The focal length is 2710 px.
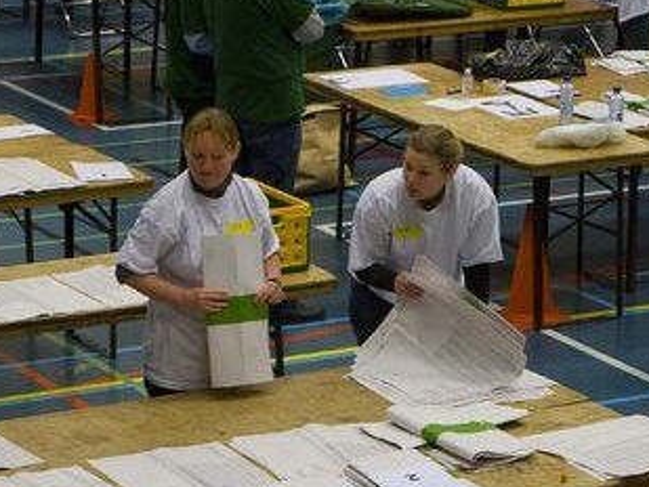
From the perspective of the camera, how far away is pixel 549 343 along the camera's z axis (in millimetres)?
12753

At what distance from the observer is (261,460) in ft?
28.8

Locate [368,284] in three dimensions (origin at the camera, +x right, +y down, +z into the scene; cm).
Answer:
(17, 15, 1023)

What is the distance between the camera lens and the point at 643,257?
14.1m

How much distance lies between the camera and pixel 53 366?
12396mm

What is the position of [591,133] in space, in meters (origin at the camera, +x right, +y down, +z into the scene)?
(1.24, -0.51, 12.55)

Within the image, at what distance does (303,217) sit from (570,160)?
70.2 inches

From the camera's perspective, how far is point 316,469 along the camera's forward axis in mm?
8738

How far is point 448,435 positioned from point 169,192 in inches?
52.8

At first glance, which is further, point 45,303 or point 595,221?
point 595,221

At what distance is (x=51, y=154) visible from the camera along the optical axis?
1264cm

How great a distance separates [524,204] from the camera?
49.1ft

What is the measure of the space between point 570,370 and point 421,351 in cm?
287

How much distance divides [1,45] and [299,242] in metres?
7.60

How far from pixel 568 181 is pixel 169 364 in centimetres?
650

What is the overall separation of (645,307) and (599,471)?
465cm

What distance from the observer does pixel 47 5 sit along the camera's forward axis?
63.2ft

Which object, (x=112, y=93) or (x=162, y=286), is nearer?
(x=162, y=286)

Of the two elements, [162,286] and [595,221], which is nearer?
[162,286]

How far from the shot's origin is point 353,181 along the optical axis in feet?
49.7

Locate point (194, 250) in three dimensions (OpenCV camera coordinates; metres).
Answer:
(-0.45, 0.03, 9.42)

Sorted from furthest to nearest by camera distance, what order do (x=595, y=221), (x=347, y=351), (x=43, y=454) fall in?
(x=595, y=221) > (x=347, y=351) > (x=43, y=454)

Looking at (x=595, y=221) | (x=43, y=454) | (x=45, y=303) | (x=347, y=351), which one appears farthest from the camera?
(x=595, y=221)
